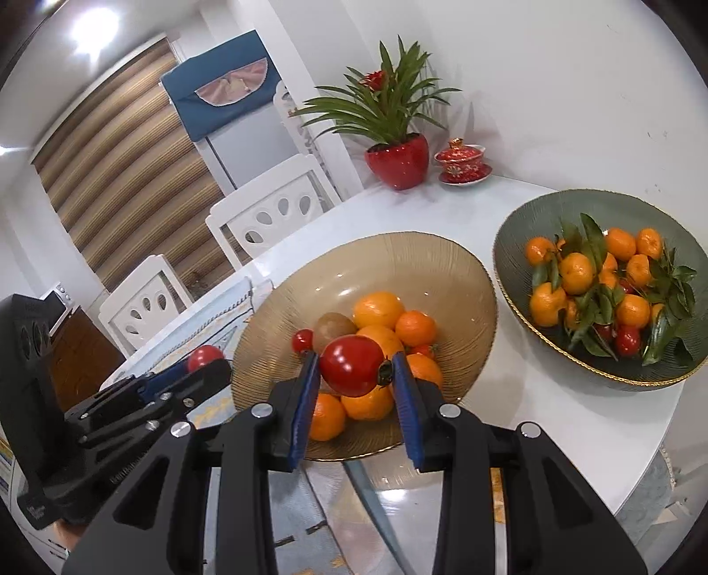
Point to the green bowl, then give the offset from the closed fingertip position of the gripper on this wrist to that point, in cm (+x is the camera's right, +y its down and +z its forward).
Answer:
(509,248), offset (15.9, -8.2, 11.8)

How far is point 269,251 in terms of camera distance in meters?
0.662

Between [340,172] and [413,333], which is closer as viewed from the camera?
[413,333]

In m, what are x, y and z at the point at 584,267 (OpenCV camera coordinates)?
(0.198, -0.021, 0.173)

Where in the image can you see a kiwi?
(334, 330)

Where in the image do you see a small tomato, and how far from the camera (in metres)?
(303, 341), 0.305 metres

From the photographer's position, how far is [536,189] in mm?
403

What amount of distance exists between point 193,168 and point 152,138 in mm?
404

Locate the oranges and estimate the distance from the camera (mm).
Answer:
(376,312), 278 mm

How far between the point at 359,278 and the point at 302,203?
1.628ft

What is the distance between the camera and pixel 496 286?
29.4 cm

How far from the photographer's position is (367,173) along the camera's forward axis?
70.8cm

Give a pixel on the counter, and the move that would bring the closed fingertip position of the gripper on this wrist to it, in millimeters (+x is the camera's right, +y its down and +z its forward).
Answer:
(553, 407), offset (167, 61, 40)

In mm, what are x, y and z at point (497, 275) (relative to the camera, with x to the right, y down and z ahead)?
(120, -14, 207)

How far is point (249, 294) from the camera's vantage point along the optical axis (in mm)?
506

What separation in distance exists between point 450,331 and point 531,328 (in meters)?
0.103

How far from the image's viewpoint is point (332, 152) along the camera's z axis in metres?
0.743

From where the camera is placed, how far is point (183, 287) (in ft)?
2.437

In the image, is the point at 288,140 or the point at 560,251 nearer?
the point at 560,251

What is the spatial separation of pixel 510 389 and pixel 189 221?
1945 mm

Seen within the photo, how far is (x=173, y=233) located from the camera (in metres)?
1.550

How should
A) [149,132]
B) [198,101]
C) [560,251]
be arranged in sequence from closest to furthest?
[560,251]
[198,101]
[149,132]

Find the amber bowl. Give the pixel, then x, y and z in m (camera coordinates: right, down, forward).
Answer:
(469, 283), at (0.111, -0.008, 0.246)
